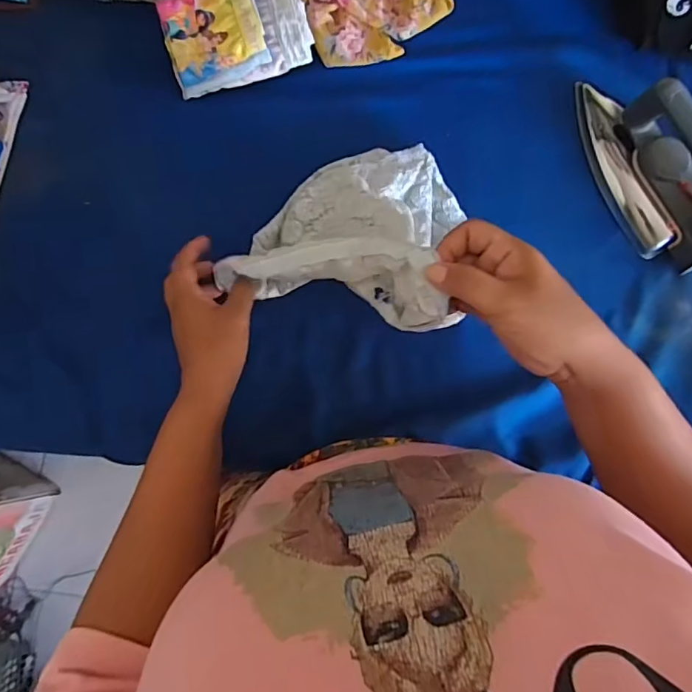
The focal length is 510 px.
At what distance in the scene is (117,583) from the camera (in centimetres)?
33.3

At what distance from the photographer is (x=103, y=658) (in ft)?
1.038

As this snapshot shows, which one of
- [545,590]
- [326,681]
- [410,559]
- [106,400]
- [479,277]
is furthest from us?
[106,400]

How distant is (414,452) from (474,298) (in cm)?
12.2

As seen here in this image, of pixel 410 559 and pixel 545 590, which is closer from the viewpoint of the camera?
pixel 545 590

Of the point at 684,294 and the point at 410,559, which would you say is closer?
the point at 410,559

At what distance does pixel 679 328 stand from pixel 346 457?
38.3 centimetres

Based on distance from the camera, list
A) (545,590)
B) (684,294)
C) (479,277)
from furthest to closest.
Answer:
(684,294) > (479,277) > (545,590)

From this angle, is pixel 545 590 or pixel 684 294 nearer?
pixel 545 590

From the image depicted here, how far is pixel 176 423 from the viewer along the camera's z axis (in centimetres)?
38.3

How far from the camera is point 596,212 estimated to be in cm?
55.0

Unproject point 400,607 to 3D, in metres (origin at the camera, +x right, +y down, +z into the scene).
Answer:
(0.020, 0.101, 0.217)

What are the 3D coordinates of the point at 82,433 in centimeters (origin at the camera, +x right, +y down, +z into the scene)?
(-24.0, 7.6, 46.1)

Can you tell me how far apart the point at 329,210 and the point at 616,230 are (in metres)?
0.313

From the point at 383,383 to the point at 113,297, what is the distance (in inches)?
11.61

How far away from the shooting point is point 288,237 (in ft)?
1.605

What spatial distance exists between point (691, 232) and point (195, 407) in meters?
0.505

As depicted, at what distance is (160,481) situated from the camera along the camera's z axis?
0.361 metres

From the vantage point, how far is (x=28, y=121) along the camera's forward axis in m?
0.518

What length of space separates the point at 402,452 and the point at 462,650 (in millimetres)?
181

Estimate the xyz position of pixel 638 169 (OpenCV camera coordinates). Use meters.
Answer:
(0.308, -0.190, 0.541)

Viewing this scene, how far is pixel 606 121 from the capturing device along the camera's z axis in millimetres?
559

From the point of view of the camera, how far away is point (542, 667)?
0.191 meters
